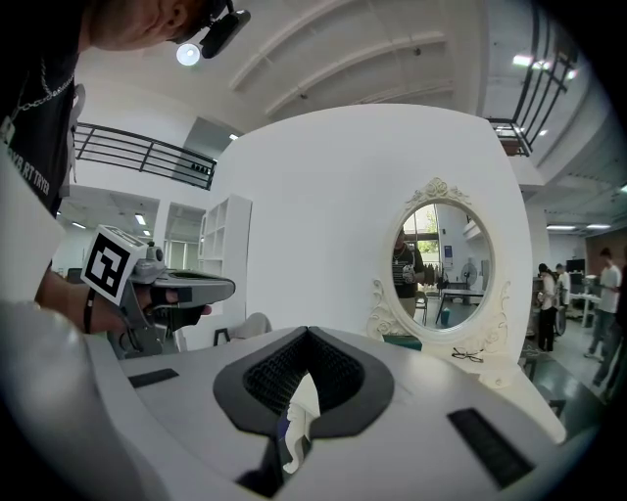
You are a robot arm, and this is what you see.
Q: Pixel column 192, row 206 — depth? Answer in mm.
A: about 2508 mm
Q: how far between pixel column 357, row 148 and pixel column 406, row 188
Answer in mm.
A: about 429 mm
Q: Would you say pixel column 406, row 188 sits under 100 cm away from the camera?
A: yes
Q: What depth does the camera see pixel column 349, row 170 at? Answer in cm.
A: about 83.2 cm
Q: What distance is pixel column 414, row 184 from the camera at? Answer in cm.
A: about 60.7 cm
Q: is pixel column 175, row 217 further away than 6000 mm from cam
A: no
